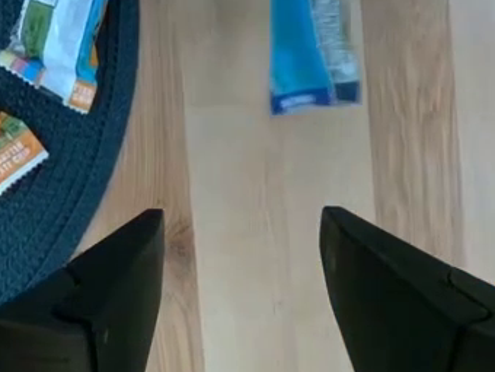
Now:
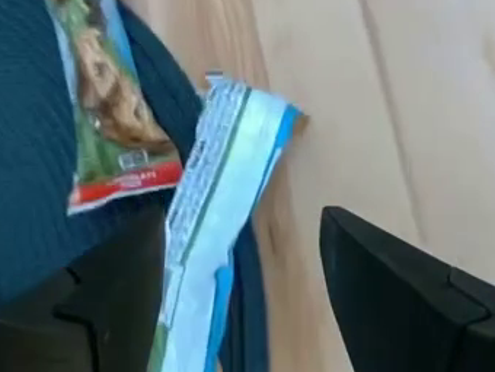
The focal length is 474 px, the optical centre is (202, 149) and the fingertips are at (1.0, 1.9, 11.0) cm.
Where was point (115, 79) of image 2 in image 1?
out of view
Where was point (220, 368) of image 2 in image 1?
[95, 48]
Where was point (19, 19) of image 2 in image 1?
out of view
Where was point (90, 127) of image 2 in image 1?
out of view
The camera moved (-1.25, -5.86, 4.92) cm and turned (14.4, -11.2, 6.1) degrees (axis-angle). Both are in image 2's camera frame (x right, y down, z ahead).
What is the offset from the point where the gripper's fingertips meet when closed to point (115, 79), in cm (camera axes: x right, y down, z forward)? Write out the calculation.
Same point in image 1: out of view, so can't triangulate
Depth by eye ≈ 17.0 cm
Right of the camera = (x - centre x) * depth / focal length = (115 - 202) * 17.0 / 474 = -3.1 cm
Down from the camera = (y - centre y) * depth / focal length = (79 - 149) * 17.0 / 474 = -2.5 cm
Offset = (right, down, depth) - fingertips = (-3.1, -2.5, 17.0) - (1.0, 1.9, 11.0) = (-4.1, -4.4, 6.0) cm
Between the fingers? no
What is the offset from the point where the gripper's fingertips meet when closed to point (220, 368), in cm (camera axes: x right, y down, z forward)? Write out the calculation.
Same point in image 1: (95, 48)
Lens distortion: small
Without the rotation = (95, 48) rotated by (-14.4, 11.2, -6.1) degrees = (187, 176)
Disparity in y = 176 - 368 = -192 px
Pixels from centre = 176 - 149 = 27 px
Depth = (focal length * move down - pixels from centre * move ahead) / disparity = (474 * (-5.86) - 27 * 4.92) / (-192) = (-2777.64 - 132.84) / (-192) = -2910.48 / (-192) = 15.2 cm
Right of the camera = (x - centre x) * depth / focal length = (220 - 202) * 15.2 / 474 = 0.6 cm
Down from the camera = (y - centre y) * depth / focal length = (368 - 149) * 15.2 / 474 = 7.0 cm
Offset = (right, down, depth) - fingertips = (0.6, 7.0, 15.2) - (1.0, 1.9, 11.0) = (-0.4, 5.1, 4.2) cm
Between the fingers? no
